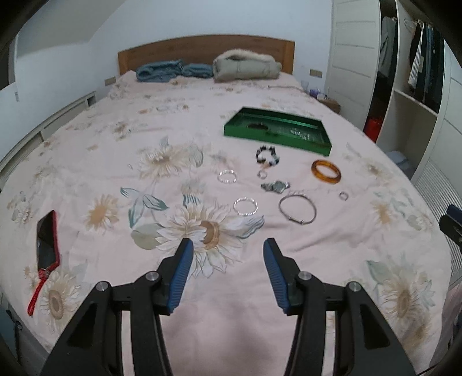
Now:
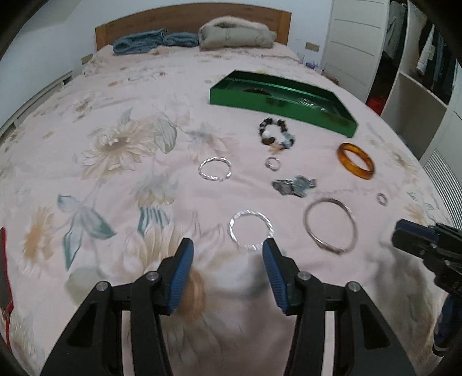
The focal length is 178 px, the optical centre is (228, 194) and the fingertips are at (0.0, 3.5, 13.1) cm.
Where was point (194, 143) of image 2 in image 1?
[214, 162]
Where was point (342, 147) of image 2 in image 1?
[315, 163]
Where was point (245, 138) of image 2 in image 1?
[246, 159]
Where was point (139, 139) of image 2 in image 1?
[178, 158]
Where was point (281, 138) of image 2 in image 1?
[269, 159]
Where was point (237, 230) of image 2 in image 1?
[238, 206]
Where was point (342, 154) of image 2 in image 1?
[314, 167]
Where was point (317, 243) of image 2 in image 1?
[286, 217]
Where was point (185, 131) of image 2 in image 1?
[208, 155]
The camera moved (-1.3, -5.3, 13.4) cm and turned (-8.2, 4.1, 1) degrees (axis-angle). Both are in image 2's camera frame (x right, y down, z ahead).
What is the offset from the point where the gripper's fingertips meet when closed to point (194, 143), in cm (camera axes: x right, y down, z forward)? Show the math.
Match in image 1: (214, 162)
Lens distortion: small
With the camera's turn undone = (214, 162) rotated by (8.2, -4.1, -1) degrees = (199, 135)
Disparity in y = 135 − 143 = -8 px, too small to triangulate
Depth ≈ 22.5 cm
Right of the camera ≈ -4.5 cm
Down from the camera ≈ -6.8 cm
Offset = (right, down, depth) − fingertips = (-4.5, -6.8, 22.5) − (0.0, 3.5, 13.1) = (-4.5, -10.3, 9.4) cm
Between the fingers? no
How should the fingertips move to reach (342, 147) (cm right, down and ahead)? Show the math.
Match in image 1: (315, 163)
Lens distortion: too large to triangulate
Depth ≈ 23.9 cm
Right of the camera ≈ 18.6 cm
Down from the camera ≈ -7.7 cm
Offset = (right, down, depth) − fingertips = (18.6, -7.7, 23.9) − (0.0, 3.5, 13.1) = (18.6, -11.2, 10.8) cm
Between the fingers? no
